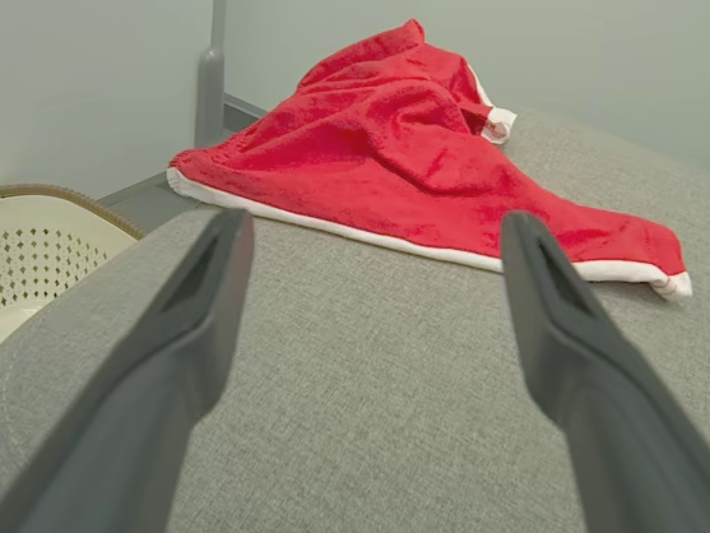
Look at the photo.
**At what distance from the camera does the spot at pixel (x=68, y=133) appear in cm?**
About 68.2 cm

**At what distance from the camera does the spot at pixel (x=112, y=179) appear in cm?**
About 77.5 cm

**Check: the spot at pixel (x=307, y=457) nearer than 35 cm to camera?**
Yes

